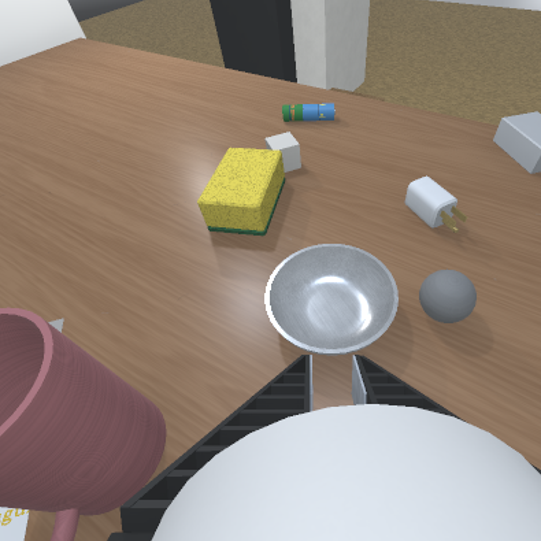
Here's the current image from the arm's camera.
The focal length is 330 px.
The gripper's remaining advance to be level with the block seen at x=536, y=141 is 23.8 cm.
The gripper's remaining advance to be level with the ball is 9.2 cm.
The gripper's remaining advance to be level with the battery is 34.8 cm.
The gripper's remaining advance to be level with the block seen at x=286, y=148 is 25.7 cm.
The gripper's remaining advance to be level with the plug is 17.7 cm.
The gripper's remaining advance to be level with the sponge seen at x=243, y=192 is 18.7 cm.
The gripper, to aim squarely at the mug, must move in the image down.
